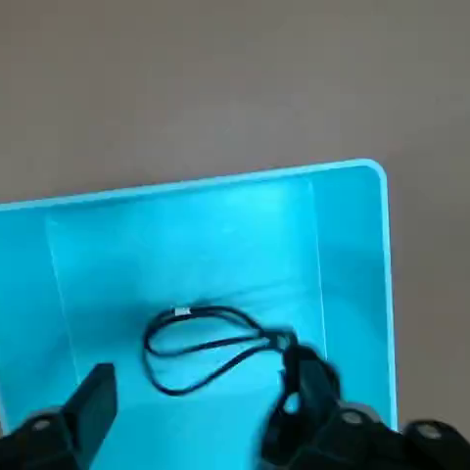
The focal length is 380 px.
1. my fingertips and the blue box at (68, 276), less than 11 cm apart?
A: No B: Yes
A
